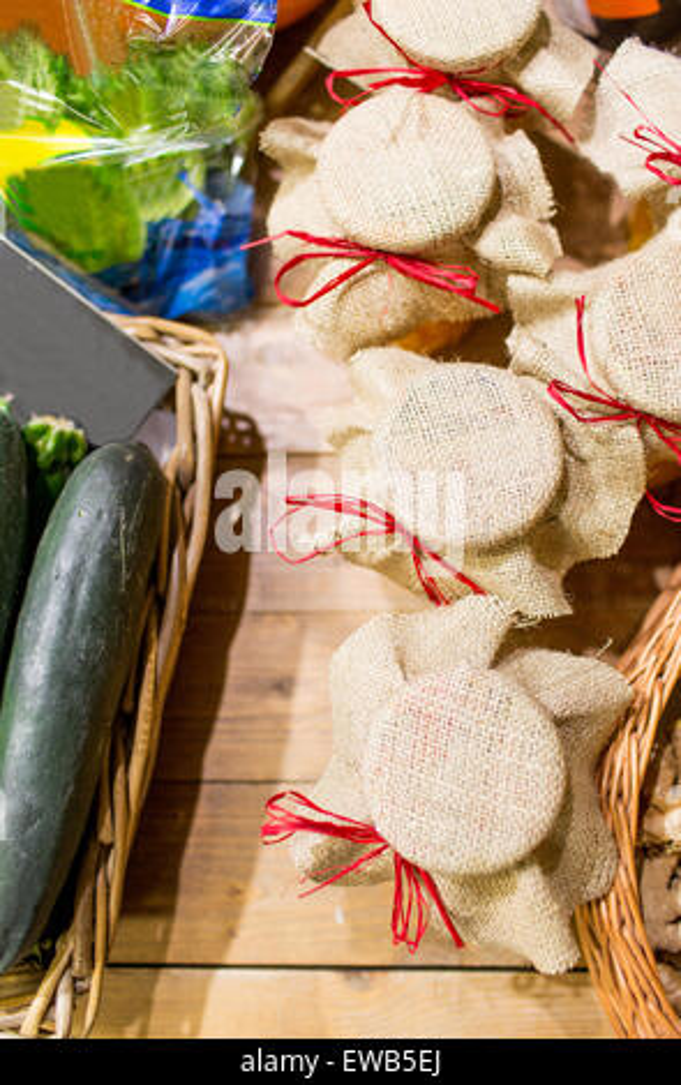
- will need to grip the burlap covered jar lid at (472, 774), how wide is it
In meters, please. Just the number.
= 0.137
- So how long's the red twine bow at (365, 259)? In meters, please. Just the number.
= 0.098
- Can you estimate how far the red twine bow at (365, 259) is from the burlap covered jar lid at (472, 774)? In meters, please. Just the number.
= 0.197
